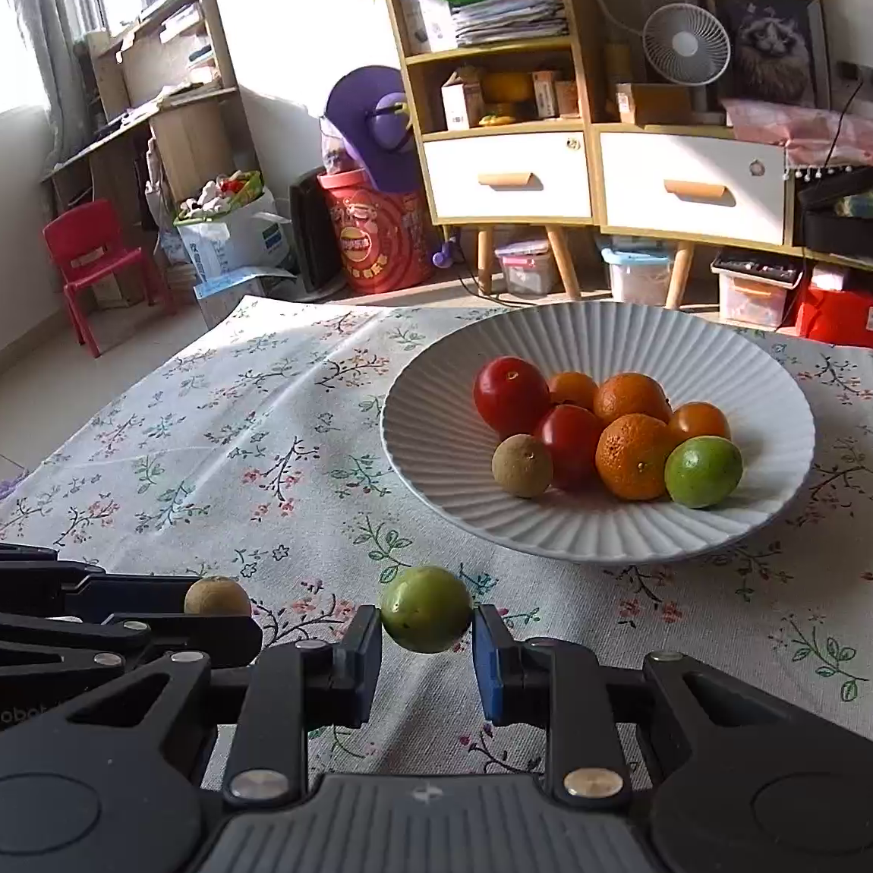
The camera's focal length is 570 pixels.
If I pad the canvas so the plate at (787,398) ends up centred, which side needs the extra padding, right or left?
Right
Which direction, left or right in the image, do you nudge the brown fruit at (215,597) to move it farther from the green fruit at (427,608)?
Left
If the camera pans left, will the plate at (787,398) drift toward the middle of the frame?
No
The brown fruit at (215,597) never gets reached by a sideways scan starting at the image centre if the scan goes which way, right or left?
Right
